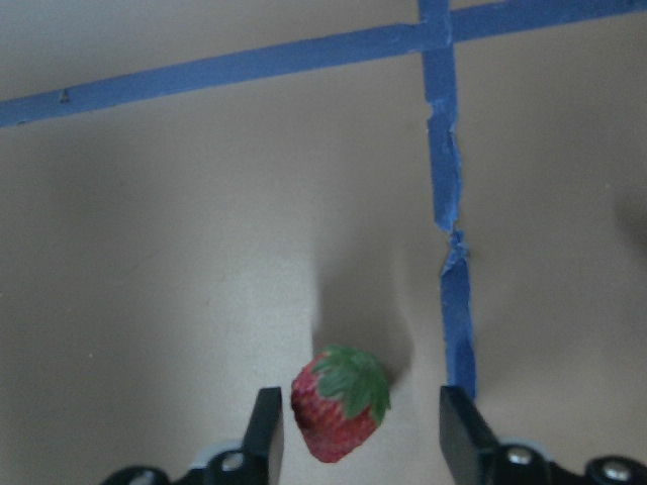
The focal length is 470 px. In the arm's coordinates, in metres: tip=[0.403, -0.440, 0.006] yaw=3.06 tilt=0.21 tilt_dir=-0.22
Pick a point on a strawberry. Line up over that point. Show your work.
Strawberry: pixel (342, 414)
Going straight down, the gripper lands at: (360, 413)
Error right in the image ≈ -0.003 m
Error up in the image ≈ 0.008 m
Image right, in the arm's axes = (cos(yaw), sin(yaw)) = (cos(3.06), sin(3.06)) = (-0.997, 0.082)
Image up, in the arm's axes = (-sin(yaw), cos(yaw)) = (-0.082, -0.997)
Move = error right × image right + error up × image up = -0.003 × (-0.997, 0.082) + 0.008 × (-0.082, -0.997) = (0.002, -0.008) m
Goal = tip + move = (0.403, -0.440) + (0.002, -0.008) = (0.405, -0.448) m
Length of the move = √(0.002² + (-0.008)²) = 0.008 m
Lined up already (within 0.02 m)? 0.008 < 0.02, so yes
